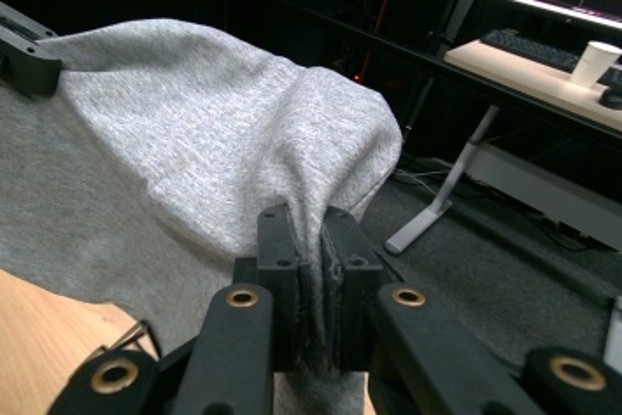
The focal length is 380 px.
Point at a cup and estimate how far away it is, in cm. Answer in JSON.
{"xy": [596, 65], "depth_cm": 94.1}
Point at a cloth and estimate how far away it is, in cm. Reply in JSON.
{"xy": [165, 147], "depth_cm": 16.7}
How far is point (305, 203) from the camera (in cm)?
10.7
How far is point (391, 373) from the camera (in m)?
0.070
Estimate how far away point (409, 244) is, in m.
1.501
